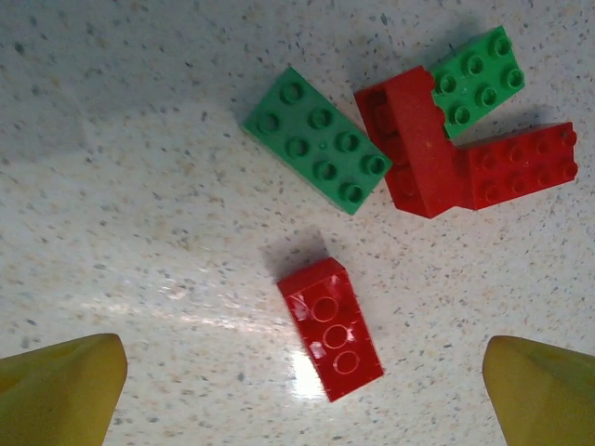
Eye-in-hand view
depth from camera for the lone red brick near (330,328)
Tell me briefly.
The lone red brick near (330,328) appears at a camera distance of 172 mm.
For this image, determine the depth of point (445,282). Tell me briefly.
Point (445,282) is at a depth of 209 mm.
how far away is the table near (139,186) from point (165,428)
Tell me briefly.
The distance of point (165,428) from the table near (139,186) is about 125 mm.
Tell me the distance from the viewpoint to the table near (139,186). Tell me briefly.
The depth of the table near (139,186) is 160 mm.
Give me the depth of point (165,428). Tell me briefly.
From the lens, point (165,428) is about 185 mm away.
